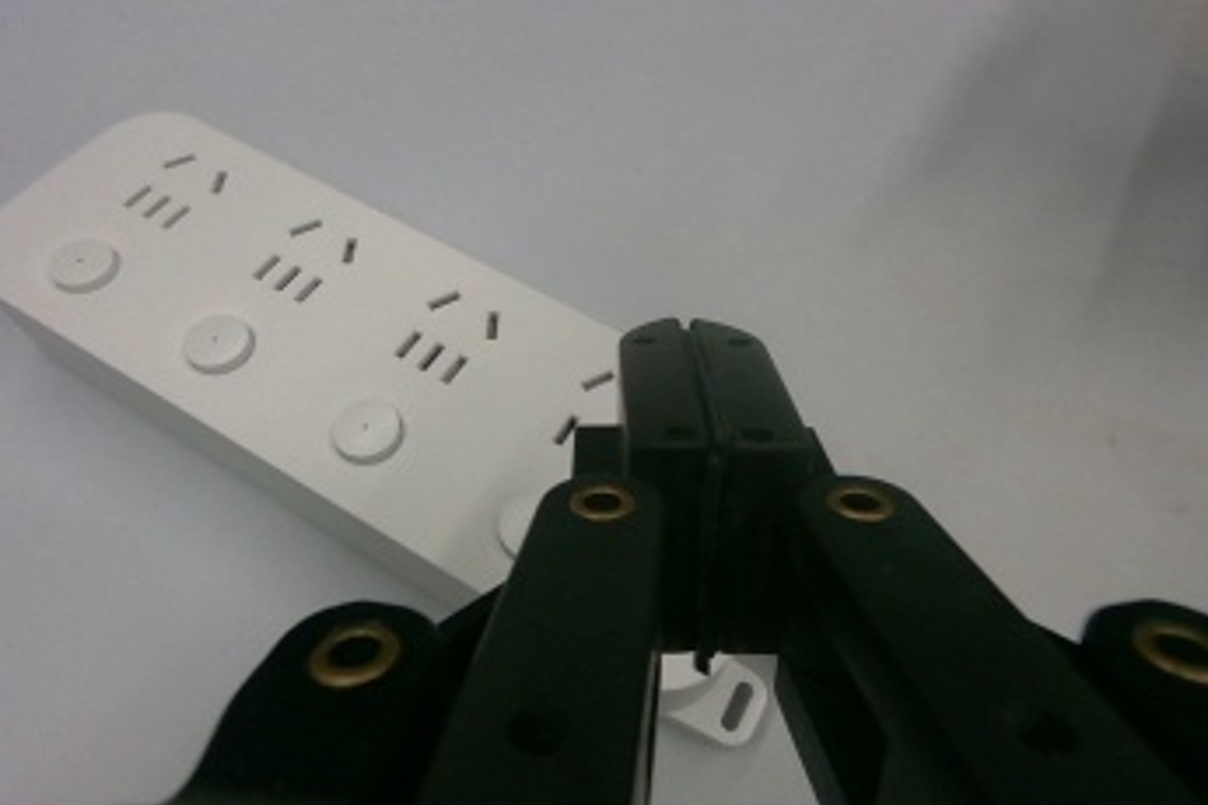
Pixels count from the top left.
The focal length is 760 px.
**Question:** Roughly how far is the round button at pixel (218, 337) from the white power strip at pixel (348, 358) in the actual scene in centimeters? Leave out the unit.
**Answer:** 2.9

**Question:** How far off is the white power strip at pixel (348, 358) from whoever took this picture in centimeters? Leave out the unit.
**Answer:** 17.1

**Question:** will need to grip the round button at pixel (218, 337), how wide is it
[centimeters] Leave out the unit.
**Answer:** 1.5

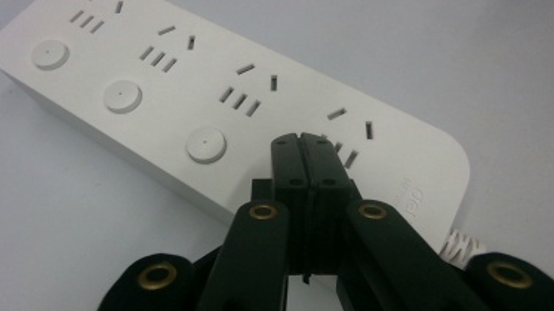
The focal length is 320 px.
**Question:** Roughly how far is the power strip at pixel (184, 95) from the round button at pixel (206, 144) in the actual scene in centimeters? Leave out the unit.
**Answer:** 2.5

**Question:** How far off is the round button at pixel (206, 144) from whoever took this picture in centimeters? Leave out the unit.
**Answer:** 11.9

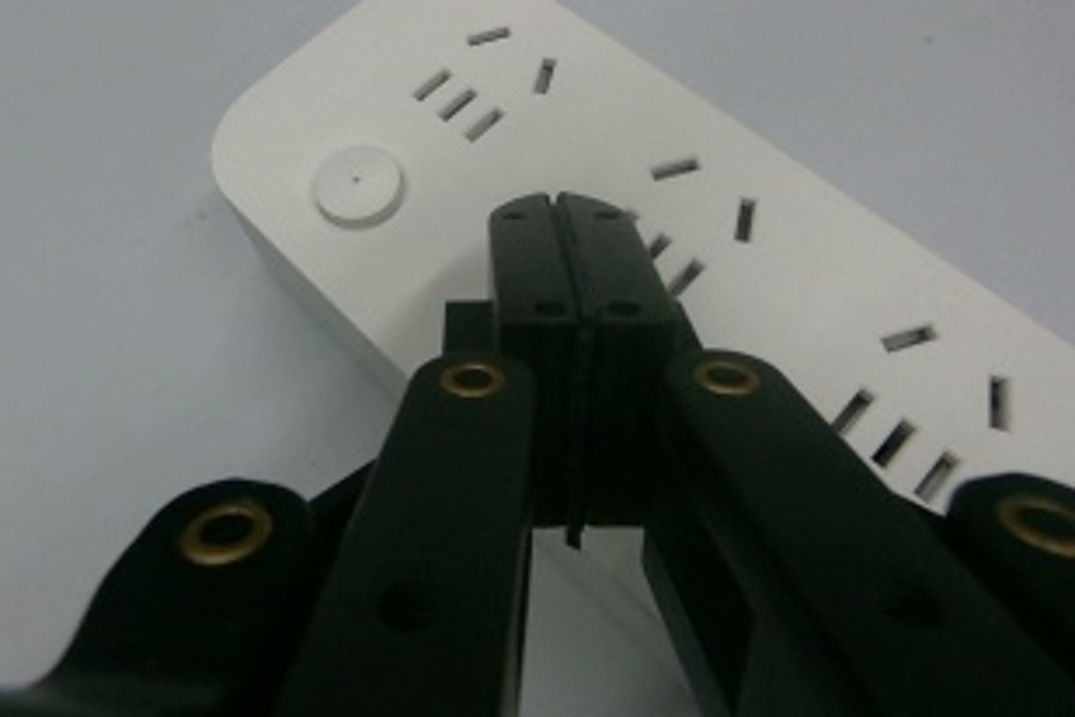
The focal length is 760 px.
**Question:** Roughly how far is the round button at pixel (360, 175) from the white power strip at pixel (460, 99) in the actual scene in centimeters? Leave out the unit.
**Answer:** 2.3

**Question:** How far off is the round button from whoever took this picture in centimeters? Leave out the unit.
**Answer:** 12.2

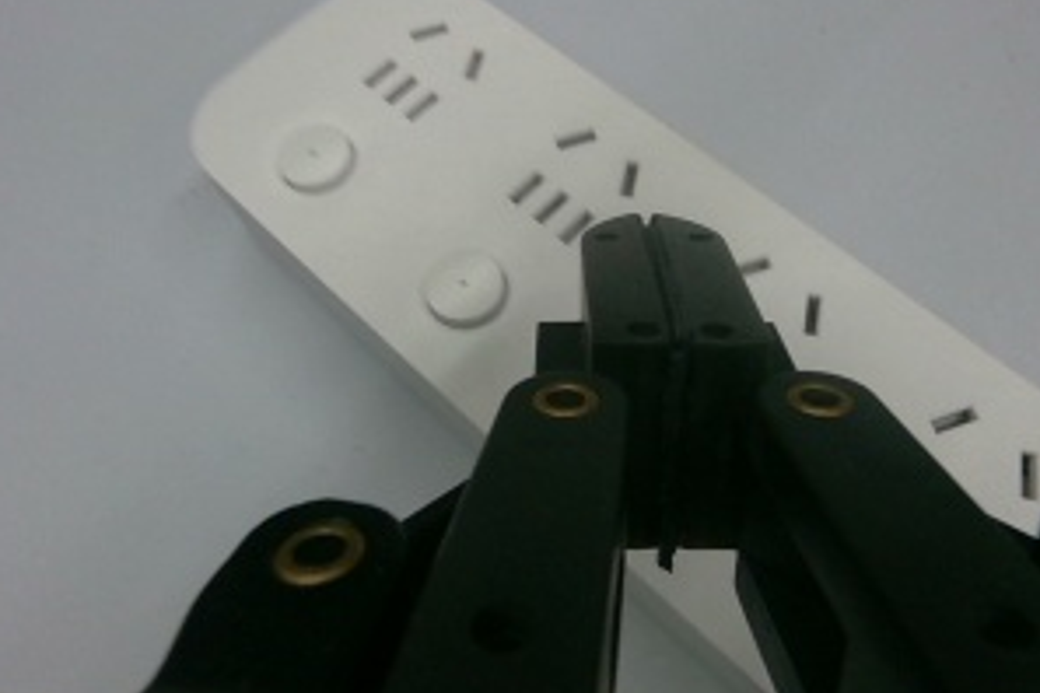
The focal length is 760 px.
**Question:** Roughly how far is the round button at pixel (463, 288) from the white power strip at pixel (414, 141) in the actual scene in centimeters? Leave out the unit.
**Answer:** 3.5

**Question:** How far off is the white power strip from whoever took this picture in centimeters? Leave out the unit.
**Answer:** 14.9

